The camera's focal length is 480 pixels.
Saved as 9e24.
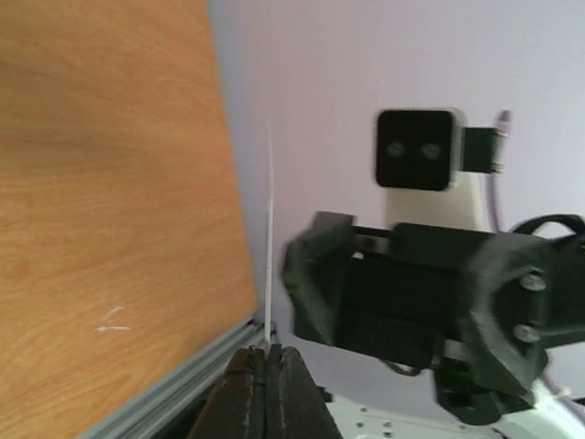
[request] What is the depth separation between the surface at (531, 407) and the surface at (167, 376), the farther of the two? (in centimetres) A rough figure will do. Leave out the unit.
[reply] 14
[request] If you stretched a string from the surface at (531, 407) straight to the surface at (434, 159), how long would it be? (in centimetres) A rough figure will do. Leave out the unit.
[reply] 24
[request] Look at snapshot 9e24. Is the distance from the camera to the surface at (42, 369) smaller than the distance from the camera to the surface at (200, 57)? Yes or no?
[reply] yes
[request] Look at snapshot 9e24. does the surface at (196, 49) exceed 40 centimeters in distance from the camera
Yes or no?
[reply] yes
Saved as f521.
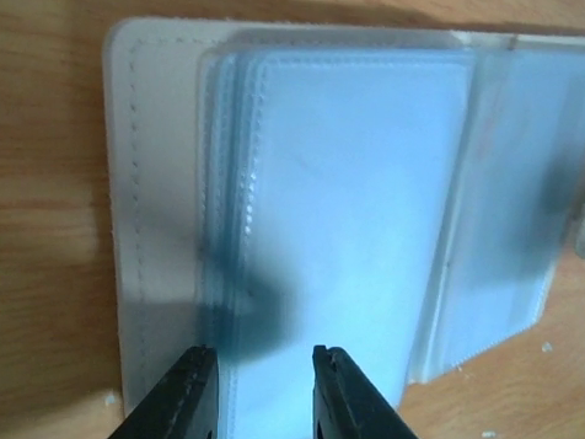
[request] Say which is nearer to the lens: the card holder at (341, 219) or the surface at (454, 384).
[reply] card holder at (341, 219)
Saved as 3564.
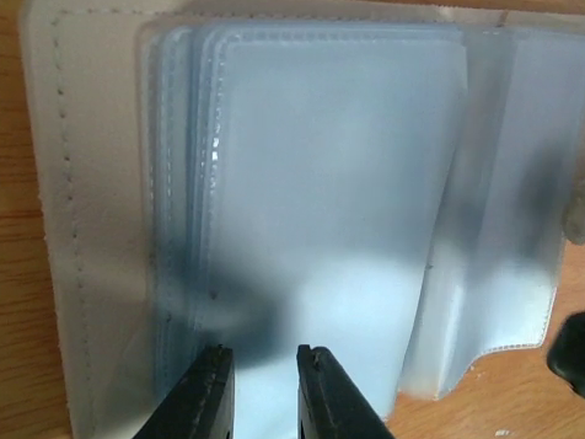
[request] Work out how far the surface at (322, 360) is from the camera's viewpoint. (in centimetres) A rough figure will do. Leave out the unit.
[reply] 9
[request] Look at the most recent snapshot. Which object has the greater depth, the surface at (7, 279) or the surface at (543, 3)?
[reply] surface at (543, 3)
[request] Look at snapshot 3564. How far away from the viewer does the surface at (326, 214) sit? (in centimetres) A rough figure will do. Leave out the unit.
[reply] 9
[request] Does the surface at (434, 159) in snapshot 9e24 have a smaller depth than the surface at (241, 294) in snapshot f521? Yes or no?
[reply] no
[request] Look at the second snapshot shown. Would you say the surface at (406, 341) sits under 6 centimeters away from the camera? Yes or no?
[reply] no
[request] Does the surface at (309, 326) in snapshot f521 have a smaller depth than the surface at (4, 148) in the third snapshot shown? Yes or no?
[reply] no
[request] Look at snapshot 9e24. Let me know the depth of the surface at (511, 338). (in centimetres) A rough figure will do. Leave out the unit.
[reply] 20
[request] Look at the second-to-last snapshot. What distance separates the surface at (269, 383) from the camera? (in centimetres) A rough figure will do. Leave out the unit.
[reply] 10
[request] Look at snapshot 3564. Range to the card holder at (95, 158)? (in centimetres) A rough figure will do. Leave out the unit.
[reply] 7
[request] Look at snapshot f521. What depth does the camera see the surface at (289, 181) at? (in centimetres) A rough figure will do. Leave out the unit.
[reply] 9
